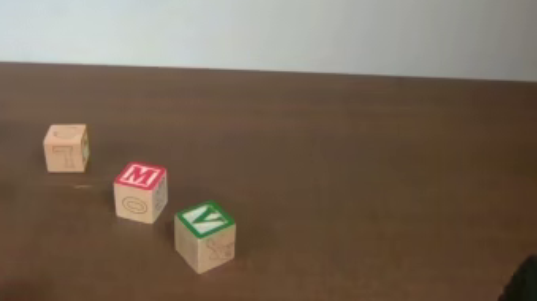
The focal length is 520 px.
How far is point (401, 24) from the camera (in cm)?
59.5
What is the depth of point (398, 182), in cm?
42.7
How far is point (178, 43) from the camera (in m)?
0.622
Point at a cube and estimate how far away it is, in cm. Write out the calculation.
Location: (140, 184)
Edge pixels: (140, 163), (140, 220)
Size in the image = 220 - 163 = 57 px
True size ~ 4.2 cm
Distance = focal length * true size / size in the image = 520 * 4.2 / 57 = 38.3 cm
